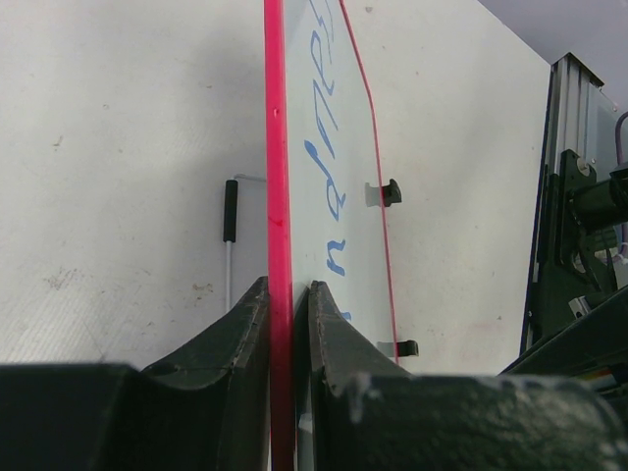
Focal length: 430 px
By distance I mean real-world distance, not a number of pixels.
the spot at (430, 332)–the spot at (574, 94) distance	53.6 centimetres
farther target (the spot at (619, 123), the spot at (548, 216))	the spot at (619, 123)
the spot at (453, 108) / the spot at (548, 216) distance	19.2 centimetres
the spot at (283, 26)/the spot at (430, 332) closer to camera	the spot at (283, 26)
